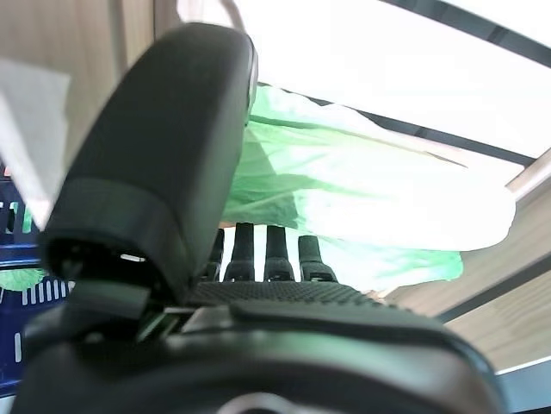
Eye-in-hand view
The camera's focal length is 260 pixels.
In terms of distance to the camera, between the spot at [87, 225] and the spot at [445, 309] the larger belongs to the spot at [445, 309].
Of the spot at [480, 256] and the spot at [469, 149], the one in front from the camera's view is the spot at [469, 149].
The nearer to the camera, of the spot at [428, 128] and the spot at [27, 251], is the spot at [428, 128].
Relative to the camera, the spot at [518, 223] sits at a depth of 0.26m.
